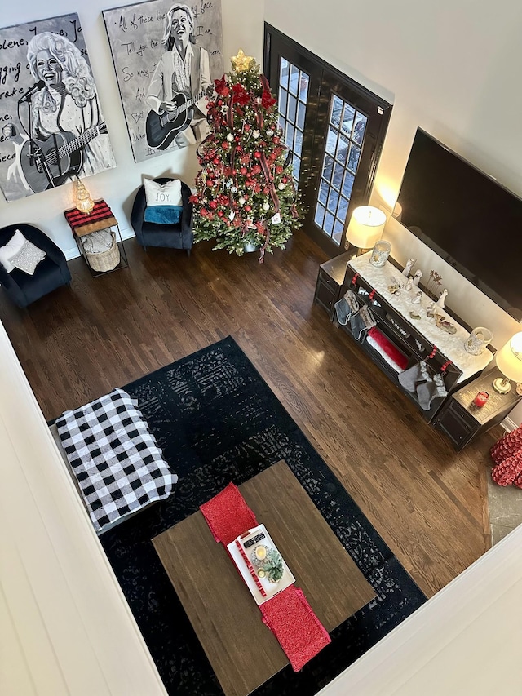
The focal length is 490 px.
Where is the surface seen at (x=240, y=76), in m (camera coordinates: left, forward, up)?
(0.18, 4.23, 2.36)

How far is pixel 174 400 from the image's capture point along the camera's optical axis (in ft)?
14.5

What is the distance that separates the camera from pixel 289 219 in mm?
5152

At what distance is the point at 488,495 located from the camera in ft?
13.1

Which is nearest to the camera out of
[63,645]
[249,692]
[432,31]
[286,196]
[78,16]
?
[63,645]

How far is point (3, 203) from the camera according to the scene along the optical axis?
4664mm

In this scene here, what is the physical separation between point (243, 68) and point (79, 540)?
4285mm

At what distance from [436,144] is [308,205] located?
2093 mm

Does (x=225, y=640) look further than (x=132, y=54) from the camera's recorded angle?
No

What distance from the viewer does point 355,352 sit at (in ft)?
15.8

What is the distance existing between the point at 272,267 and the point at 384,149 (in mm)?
1773

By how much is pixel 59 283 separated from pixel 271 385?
240 cm

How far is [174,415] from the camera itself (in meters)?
4.34

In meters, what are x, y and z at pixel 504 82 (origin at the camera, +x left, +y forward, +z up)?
(-1.53, 3.08, 1.67)

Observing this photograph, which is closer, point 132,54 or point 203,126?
point 132,54

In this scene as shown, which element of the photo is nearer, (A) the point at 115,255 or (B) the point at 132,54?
(B) the point at 132,54

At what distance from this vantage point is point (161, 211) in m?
5.24

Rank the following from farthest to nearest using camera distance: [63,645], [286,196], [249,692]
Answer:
[286,196]
[249,692]
[63,645]

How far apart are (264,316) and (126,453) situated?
6.85ft

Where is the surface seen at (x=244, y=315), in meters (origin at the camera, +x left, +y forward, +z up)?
(0.17, 5.06, 0.34)

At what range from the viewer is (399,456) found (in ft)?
13.7

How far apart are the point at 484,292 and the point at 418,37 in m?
1.90

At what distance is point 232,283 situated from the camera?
5.33m
